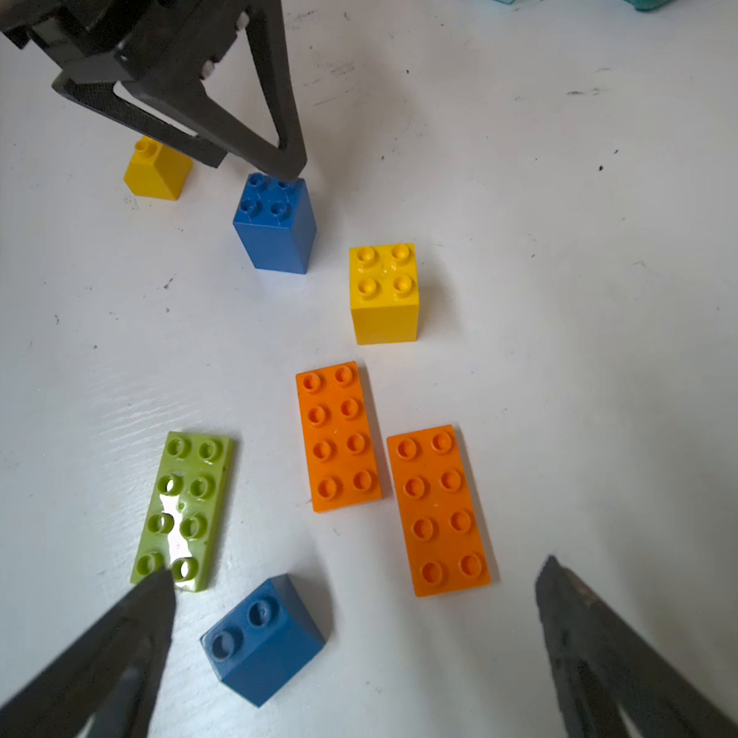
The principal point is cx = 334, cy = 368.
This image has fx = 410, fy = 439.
where's the green square relative to the fingertips? xyz in m, axes x forward, y left, z up
Answer: (0.095, 0.078, -0.024)
